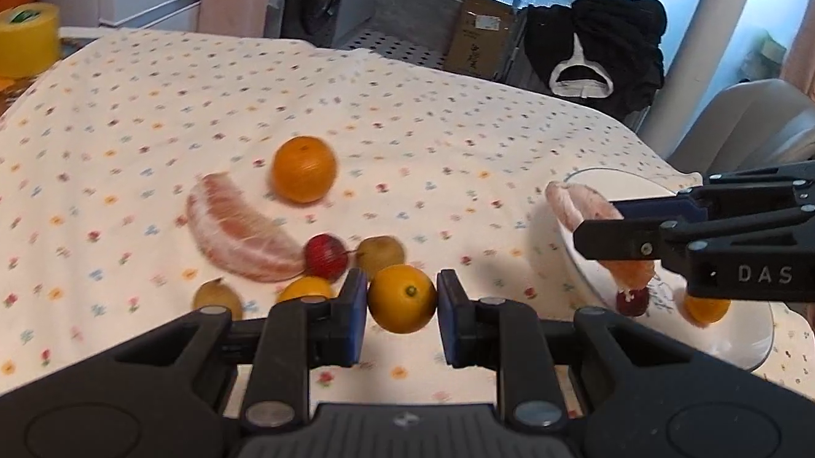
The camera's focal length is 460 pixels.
To keep the part of the white round ceramic plate @ (741, 339) in view, which half of the photo should you cover, the left or right?
(a) left
(b) right
Answer: (a) left
To fix the centring error on the white round ceramic plate @ (741, 339), should the camera be rotated right or left?
(a) right
(b) left
Answer: (a) right
